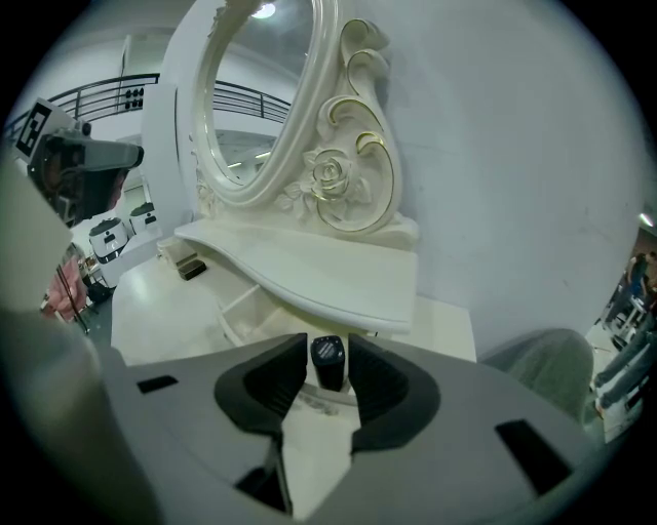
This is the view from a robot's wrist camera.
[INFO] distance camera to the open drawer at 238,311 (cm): 17
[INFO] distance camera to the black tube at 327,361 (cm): 10
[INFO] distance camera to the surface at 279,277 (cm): 17
